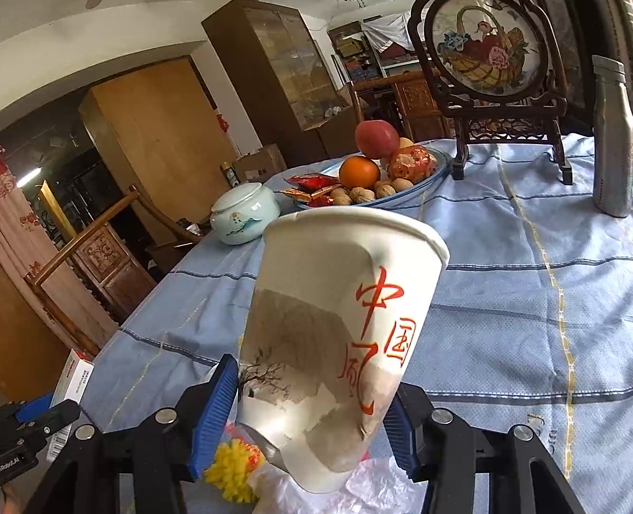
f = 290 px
Input: quick check: the surface at (227, 332) or the surface at (432, 458) closer to cam?
Output: Between the surface at (227, 332) and the surface at (432, 458), the one that comes first in depth is the surface at (432, 458).
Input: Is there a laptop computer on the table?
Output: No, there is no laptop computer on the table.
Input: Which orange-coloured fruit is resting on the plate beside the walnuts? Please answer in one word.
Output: Orange
Input: Where along the depth axis is the paper cup at (337, 338), counting from the camera?
Output: The camera's distance to the paper cup at (337, 338) comes out to 0.086 m.
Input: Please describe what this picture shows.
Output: A gripper holds a white paper cup with red Chinese characters above a table covered in blue cloth, with a plate of fruit and nuts, a lidded white pot, a decorative framed stand and wooden furniture beyond it.
